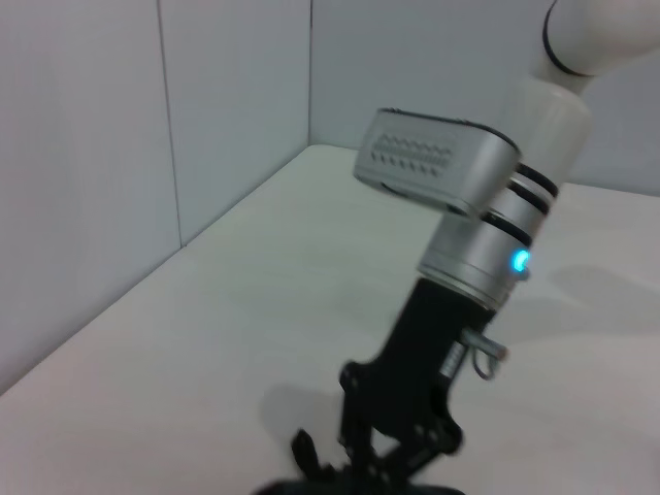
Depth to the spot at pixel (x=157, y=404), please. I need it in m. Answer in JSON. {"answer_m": 0.510}
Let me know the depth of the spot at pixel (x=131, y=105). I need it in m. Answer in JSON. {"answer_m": 0.595}
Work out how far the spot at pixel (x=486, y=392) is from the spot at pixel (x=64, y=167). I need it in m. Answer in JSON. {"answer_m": 0.405}
